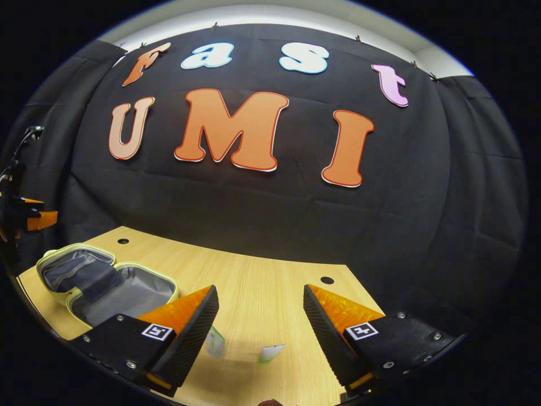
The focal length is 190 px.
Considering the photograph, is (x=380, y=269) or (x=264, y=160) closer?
(x=264, y=160)

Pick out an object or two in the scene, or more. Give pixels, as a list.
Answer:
- open suitcase [107,282]

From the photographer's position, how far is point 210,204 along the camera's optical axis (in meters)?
0.617

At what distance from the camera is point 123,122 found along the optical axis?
50.1cm

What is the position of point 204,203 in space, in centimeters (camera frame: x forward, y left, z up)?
(61.6, 23.3, 0.0)

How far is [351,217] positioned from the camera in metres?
0.633

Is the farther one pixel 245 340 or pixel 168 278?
pixel 168 278

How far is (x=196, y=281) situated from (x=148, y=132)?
63.0 cm

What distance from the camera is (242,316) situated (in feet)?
1.185

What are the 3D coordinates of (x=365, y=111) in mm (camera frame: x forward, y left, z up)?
(520, -355, 384)

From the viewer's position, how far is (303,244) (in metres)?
0.671

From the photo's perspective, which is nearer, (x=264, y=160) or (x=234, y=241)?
(x=264, y=160)

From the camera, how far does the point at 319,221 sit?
2.095 ft

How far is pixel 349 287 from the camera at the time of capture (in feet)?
1.791

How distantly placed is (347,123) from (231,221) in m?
0.579

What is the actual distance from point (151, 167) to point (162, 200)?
0.496ft

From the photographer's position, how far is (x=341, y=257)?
691 millimetres

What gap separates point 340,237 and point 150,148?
2.710 feet
